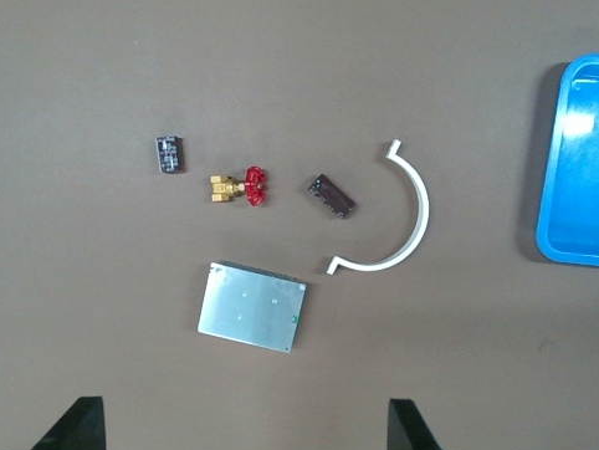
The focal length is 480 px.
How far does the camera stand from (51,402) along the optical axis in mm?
695

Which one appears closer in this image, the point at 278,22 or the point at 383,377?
the point at 278,22

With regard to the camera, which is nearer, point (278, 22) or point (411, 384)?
point (278, 22)

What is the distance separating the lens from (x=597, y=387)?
27.17 inches

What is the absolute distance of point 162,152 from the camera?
0.644 meters

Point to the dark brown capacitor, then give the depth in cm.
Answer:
(332, 195), 64.6 cm

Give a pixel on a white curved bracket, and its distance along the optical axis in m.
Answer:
[423,214], 0.651 m

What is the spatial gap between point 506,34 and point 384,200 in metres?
0.266

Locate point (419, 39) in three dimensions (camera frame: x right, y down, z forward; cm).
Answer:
(15.7, -24.5, 65.0)

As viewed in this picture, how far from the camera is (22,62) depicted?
25.67 inches

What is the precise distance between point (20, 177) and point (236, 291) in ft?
1.150

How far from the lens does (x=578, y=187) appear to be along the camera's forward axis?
663 millimetres

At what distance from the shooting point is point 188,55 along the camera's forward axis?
25.64 inches

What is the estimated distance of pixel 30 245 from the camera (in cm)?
67.4

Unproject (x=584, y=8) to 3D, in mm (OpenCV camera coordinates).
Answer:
(367, -280, 646)

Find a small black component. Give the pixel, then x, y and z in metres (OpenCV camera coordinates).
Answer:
(167, 154), at (-0.179, -0.094, 0.644)

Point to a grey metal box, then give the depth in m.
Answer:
[255, 307], 0.646 m

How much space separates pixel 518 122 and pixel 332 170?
0.838ft

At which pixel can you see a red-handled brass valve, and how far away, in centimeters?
[240,188], 65.0 centimeters

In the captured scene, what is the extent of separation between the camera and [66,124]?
0.659 meters

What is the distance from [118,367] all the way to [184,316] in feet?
0.420
